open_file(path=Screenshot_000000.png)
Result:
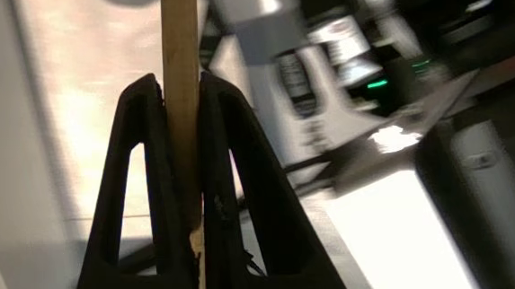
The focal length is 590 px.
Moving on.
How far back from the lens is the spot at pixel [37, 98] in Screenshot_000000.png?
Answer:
967 mm
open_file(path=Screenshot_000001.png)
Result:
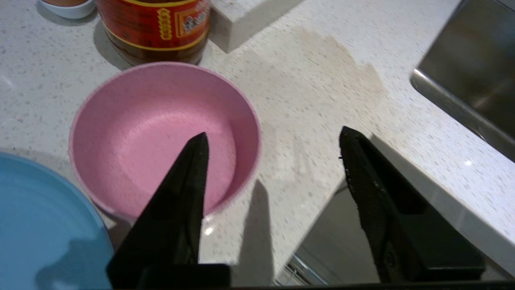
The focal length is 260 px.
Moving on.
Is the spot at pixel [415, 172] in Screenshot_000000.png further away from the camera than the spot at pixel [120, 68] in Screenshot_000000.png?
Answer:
Nope
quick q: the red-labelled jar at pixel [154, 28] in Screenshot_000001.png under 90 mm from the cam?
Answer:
Nope
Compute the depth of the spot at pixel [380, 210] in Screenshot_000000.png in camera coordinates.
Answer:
386 mm
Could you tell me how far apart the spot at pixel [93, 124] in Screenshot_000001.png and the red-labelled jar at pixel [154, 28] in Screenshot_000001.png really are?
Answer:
80 mm
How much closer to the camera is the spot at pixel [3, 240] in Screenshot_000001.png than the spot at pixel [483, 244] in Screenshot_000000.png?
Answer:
240 mm
